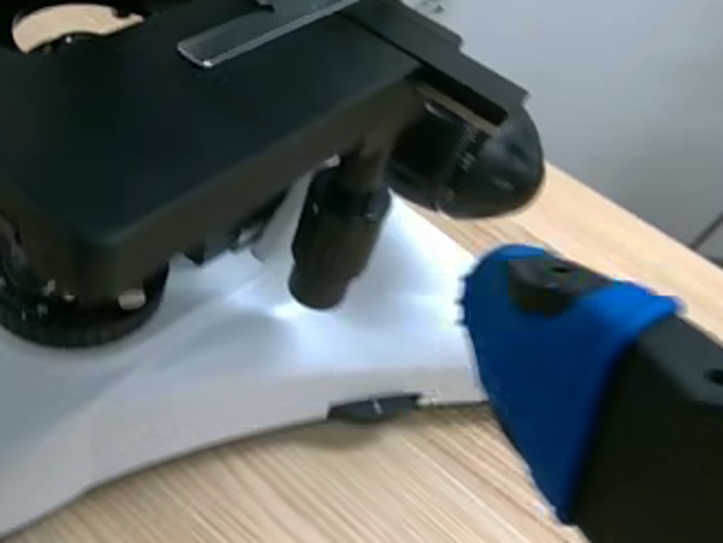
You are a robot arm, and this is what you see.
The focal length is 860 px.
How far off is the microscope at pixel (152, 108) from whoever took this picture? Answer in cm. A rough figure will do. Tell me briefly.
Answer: Looking through the camera, the microscope at pixel (152, 108) is about 19 cm away.
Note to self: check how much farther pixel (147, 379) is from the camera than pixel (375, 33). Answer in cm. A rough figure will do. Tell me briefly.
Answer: Pixel (147, 379) is farther from the camera than pixel (375, 33) by 5 cm.
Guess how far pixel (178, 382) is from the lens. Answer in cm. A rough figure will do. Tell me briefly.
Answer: The distance between the lens and pixel (178, 382) is 29 cm.
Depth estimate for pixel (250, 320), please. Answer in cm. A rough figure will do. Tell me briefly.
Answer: In camera coordinates, pixel (250, 320) has a depth of 31 cm.
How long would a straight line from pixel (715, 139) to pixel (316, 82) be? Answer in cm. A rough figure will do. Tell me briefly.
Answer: The direct distance between pixel (715, 139) and pixel (316, 82) works out to 130 cm.
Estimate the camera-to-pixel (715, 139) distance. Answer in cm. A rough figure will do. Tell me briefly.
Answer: Pixel (715, 139) lies at roughly 137 cm from the camera.
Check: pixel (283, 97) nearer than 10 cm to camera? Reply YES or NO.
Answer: NO.
